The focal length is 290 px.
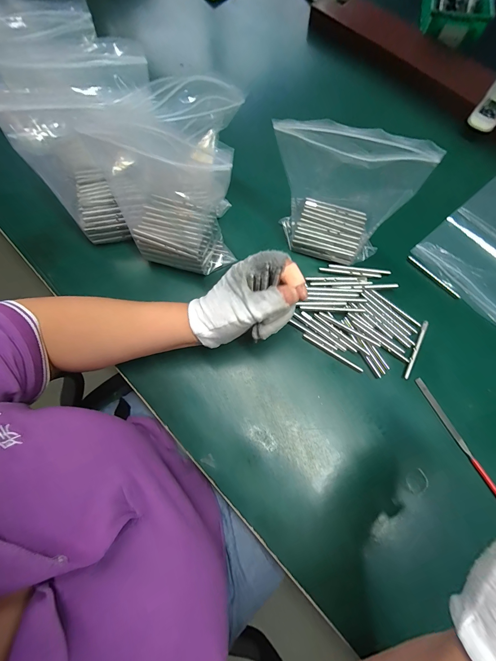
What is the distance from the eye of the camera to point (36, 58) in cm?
28.7

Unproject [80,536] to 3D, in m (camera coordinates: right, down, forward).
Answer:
(-0.111, 0.136, 0.190)

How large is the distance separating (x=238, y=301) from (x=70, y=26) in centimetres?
37.2

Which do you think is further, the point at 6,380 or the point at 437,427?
the point at 437,427

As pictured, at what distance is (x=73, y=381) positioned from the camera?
0.503 m

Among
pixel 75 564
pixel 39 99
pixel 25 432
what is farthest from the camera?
pixel 39 99

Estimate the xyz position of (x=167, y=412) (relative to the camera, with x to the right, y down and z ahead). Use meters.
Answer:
(-0.091, 0.092, 0.323)

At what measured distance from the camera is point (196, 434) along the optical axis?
31.5 centimetres

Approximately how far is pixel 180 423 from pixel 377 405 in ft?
0.727

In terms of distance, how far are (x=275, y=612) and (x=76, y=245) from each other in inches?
24.41

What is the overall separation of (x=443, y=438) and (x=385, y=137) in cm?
30.6

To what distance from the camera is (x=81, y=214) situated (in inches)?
14.02

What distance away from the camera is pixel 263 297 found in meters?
0.246

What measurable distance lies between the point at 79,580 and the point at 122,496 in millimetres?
55

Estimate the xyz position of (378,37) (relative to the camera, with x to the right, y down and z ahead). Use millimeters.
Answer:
(226, -510, 500)

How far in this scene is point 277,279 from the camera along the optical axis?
244mm

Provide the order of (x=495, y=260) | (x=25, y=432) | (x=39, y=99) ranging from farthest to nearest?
1. (x=495, y=260)
2. (x=39, y=99)
3. (x=25, y=432)

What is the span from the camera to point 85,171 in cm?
36.1

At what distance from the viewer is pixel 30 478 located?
20.1 centimetres

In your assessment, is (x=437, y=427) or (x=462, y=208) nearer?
(x=437, y=427)

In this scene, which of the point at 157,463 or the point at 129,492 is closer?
the point at 129,492

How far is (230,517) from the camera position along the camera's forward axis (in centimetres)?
43.7

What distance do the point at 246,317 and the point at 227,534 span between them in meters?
0.352
